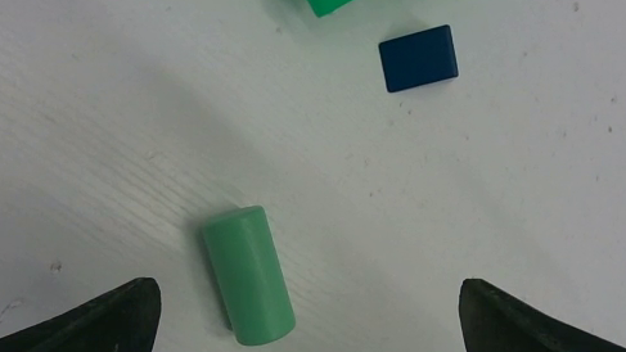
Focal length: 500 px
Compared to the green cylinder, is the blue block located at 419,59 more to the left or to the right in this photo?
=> right
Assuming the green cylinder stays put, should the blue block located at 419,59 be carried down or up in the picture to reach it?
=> down
